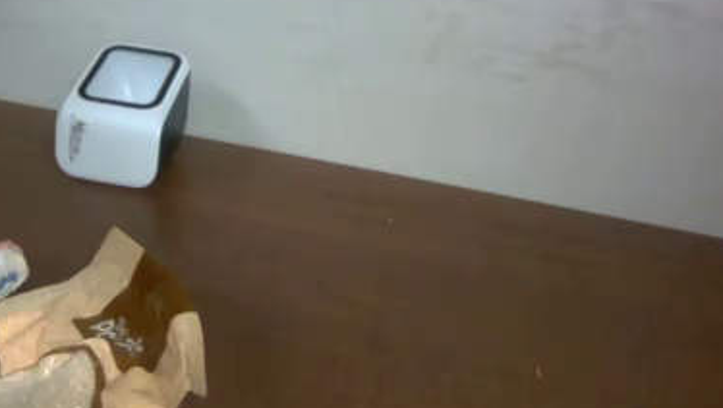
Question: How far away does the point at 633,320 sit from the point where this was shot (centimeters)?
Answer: 47.6 cm

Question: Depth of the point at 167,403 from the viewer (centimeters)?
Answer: 28.4 cm

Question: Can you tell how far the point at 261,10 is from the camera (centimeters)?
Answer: 58.4 cm

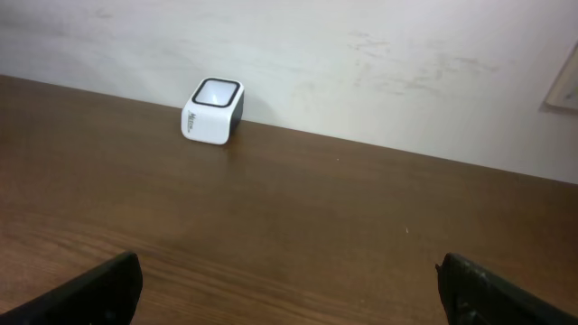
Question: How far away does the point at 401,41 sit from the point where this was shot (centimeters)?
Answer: 52.6 cm

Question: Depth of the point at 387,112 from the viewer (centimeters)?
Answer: 58.7 cm

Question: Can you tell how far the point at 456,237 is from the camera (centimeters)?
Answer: 38.6 cm

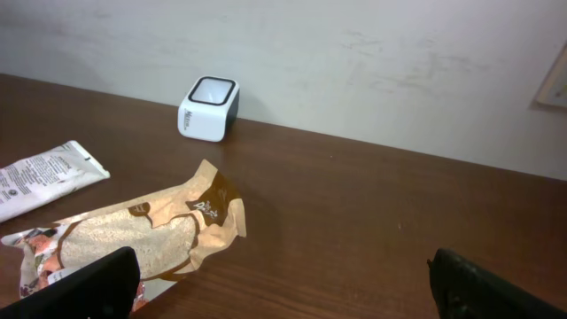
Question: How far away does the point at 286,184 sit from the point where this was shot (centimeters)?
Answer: 44.3 cm

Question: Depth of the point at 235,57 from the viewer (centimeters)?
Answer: 59.8 cm

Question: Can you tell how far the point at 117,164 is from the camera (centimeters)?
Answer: 43.8 cm

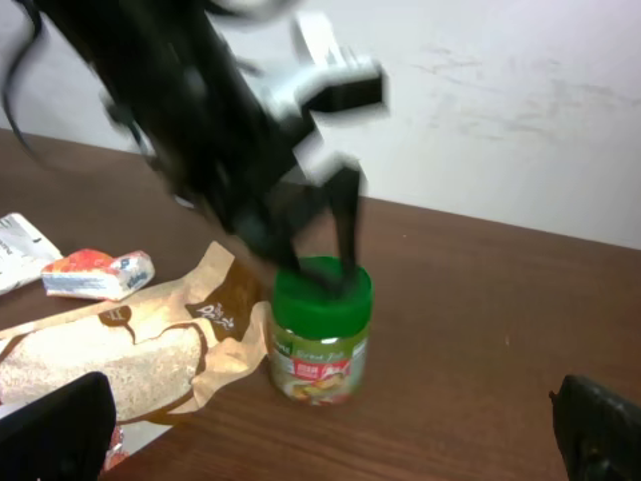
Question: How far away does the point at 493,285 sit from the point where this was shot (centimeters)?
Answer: 46.4 cm

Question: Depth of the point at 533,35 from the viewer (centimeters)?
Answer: 50.1 cm

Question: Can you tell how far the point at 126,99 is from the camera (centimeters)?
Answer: 18.8 cm

